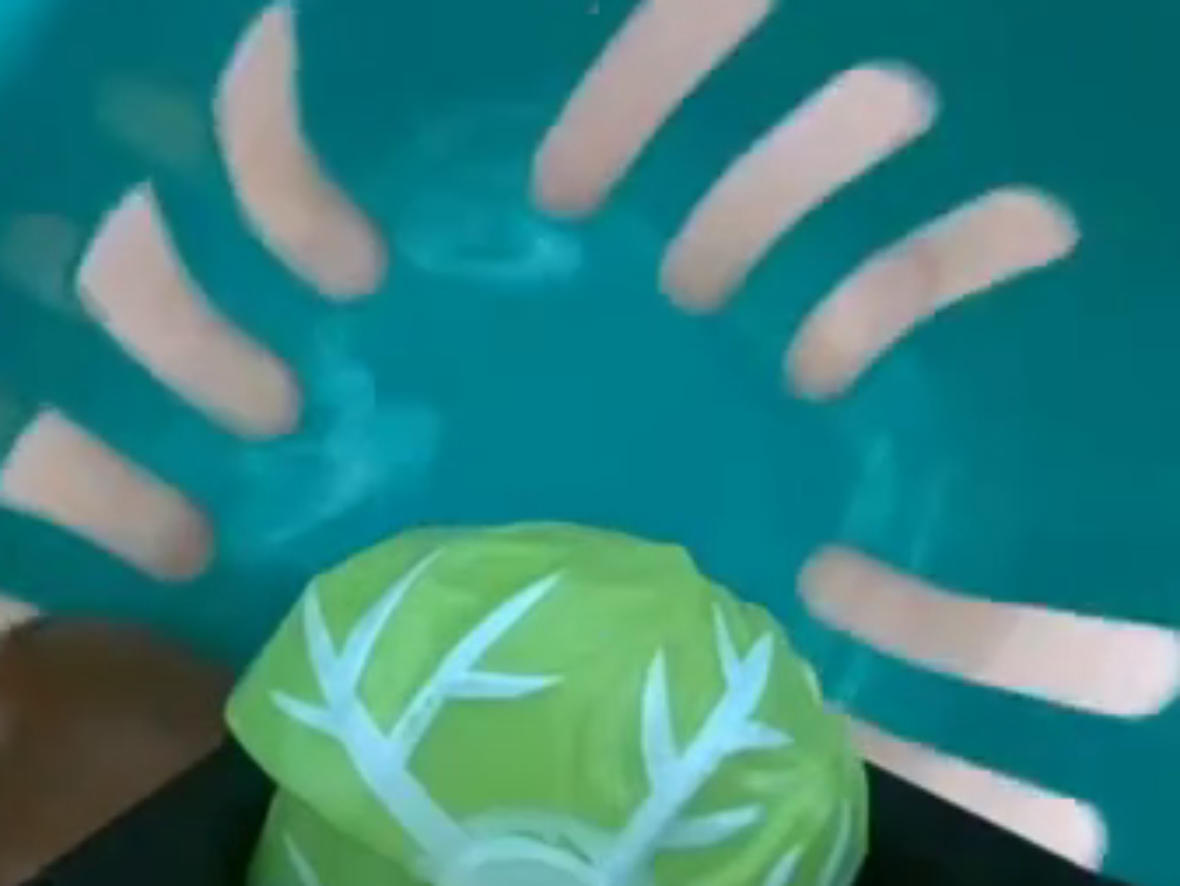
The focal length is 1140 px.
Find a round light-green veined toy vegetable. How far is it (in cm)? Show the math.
Location: (537, 726)
Edge pixels: (253, 871), (856, 871)
Size in the image = 856 − 253 = 603 px
Physical size ≈ 4.4 cm
Depth = focal length × physical size ÷ size in the image = 1140 × 4.4 ÷ 603 = 8.3 cm
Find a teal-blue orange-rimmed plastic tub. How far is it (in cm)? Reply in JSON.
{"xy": [971, 288], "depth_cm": 16.6}
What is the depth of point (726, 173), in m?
0.172
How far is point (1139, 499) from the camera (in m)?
0.154
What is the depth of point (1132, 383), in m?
0.151
